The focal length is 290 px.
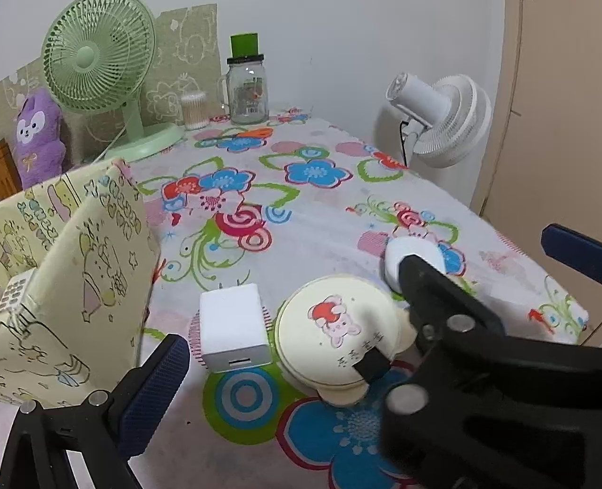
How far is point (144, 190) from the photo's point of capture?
33.1 cm

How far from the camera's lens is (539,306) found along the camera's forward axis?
0.173 m

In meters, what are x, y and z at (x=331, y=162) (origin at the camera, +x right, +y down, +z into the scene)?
(0.040, -0.107, 0.370)

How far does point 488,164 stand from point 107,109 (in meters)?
1.325

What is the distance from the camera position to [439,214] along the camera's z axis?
27.4 centimetres

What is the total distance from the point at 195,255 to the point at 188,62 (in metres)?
0.524

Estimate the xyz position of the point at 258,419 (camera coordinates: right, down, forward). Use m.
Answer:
(-0.023, 0.093, 0.133)

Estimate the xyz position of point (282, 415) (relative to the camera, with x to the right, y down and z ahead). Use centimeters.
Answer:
(-1.0, 9.1, 13.5)

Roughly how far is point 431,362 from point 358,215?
222 mm

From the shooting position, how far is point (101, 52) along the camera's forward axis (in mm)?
277

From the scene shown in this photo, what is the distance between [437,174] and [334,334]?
1094 millimetres

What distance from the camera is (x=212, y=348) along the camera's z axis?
14.3 centimetres

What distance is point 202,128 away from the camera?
54.4cm

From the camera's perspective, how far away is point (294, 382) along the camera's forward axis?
15.1 cm

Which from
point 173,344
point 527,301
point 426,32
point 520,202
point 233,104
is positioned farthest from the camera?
point 520,202

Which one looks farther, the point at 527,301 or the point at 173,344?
the point at 527,301

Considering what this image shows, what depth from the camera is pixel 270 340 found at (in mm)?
173

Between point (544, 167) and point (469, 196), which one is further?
point (469, 196)

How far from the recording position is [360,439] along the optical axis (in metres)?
0.122

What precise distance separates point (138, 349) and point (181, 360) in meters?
0.095

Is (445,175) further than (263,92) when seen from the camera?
Yes

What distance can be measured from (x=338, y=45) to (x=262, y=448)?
80.2cm

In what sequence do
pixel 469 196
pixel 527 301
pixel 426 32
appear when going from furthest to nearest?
1. pixel 469 196
2. pixel 426 32
3. pixel 527 301
